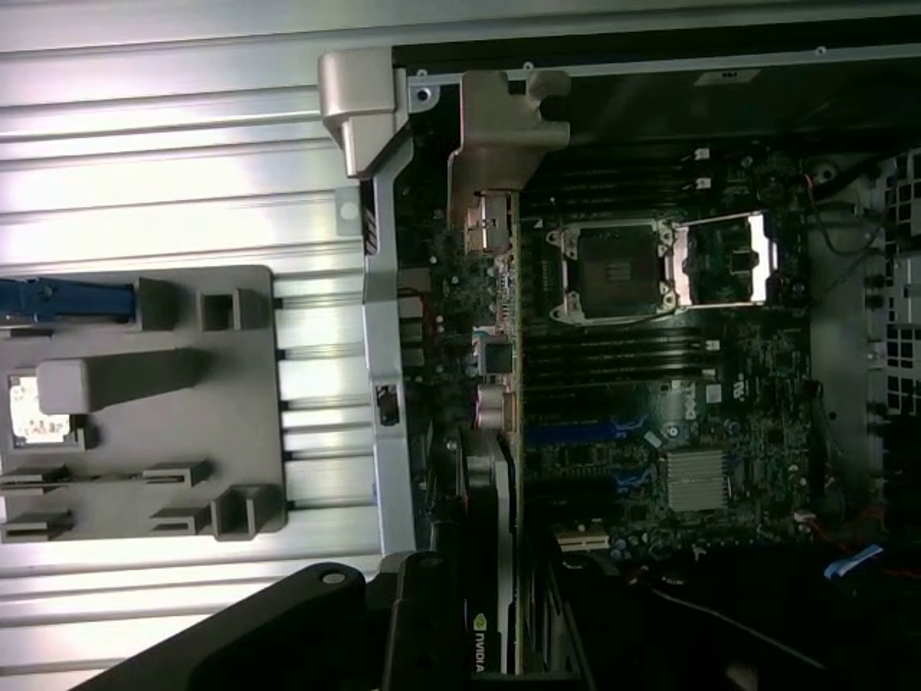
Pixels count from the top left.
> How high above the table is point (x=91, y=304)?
Its height is 8.9 cm.
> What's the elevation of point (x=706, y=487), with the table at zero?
Its height is 1.6 cm.
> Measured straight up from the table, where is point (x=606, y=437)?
Its height is 1.6 cm.
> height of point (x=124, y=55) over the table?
It's 0.0 cm up.
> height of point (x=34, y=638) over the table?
It's 0.0 cm up.
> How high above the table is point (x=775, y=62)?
Its height is 15.7 cm.
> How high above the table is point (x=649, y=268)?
It's 1.6 cm up.
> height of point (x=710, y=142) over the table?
Its height is 2.2 cm.
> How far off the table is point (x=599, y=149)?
Its height is 1.6 cm.
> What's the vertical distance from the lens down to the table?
The camera is at 43.4 cm.
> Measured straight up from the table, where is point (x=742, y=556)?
It's 2.1 cm up.
